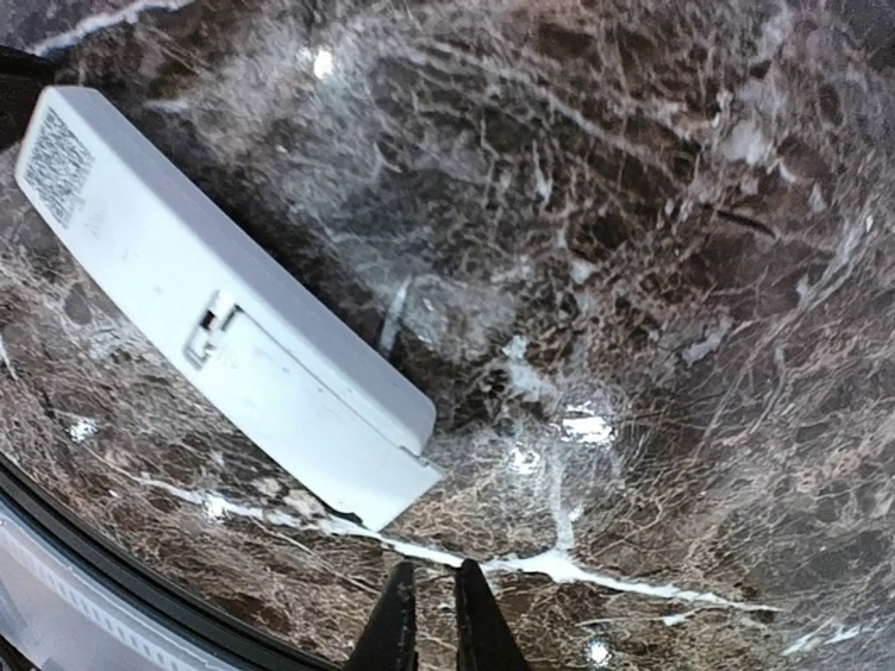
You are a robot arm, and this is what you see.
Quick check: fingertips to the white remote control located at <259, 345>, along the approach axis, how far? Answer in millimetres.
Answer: Still 32 millimetres.
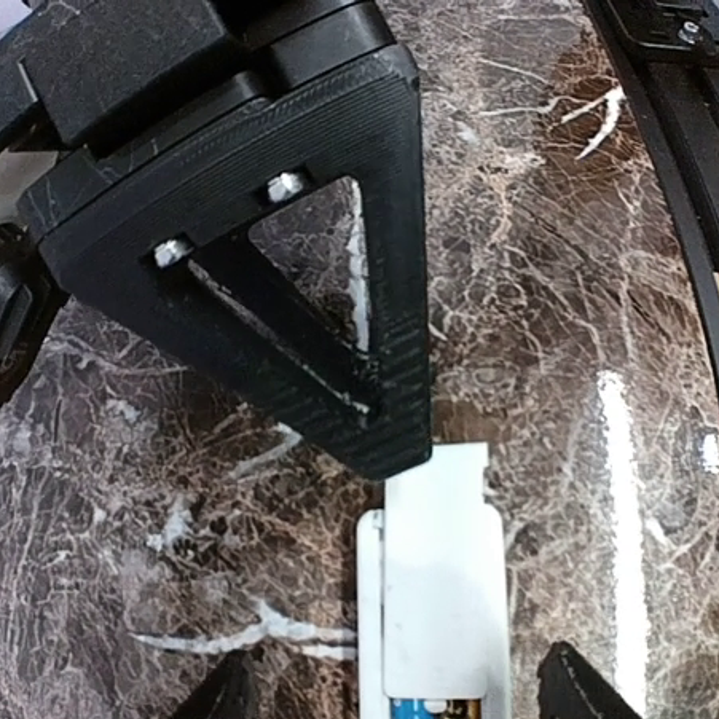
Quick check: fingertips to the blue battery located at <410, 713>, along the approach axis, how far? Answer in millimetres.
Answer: Still 8 millimetres.
